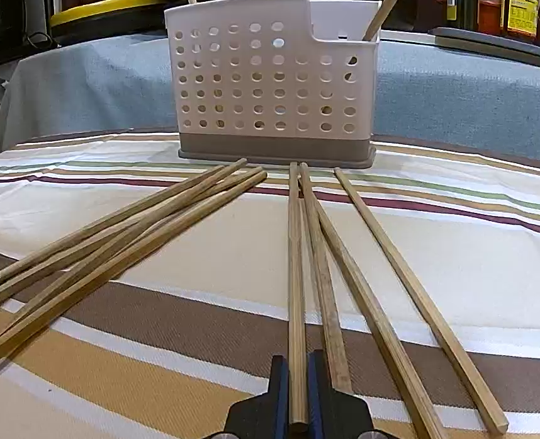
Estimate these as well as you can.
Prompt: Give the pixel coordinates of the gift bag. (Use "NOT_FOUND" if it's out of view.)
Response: NOT_FOUND

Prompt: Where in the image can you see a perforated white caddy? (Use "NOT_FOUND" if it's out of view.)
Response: (x=272, y=87)

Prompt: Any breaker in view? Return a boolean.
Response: false

